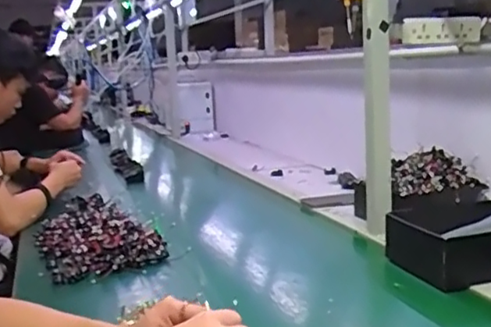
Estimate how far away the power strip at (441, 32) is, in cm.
125.0
